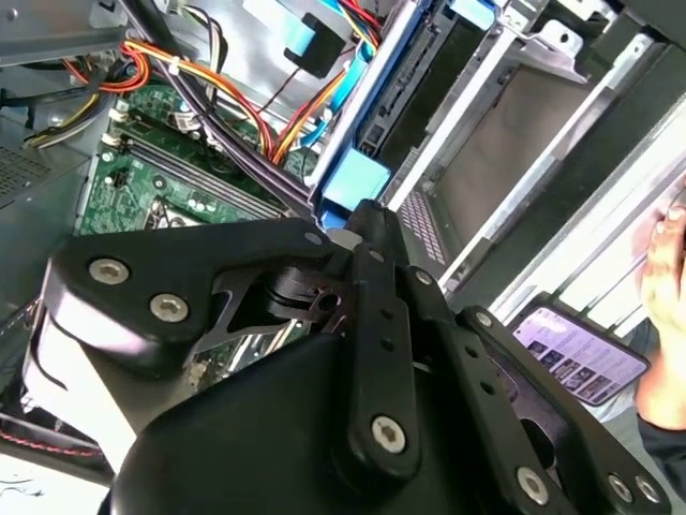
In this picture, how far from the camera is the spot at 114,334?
about 6.6 centimetres

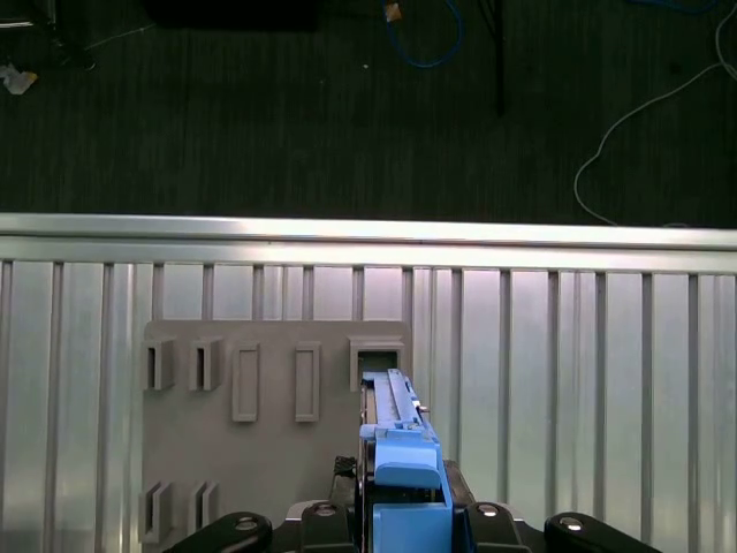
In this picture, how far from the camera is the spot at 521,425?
about 36.9 centimetres

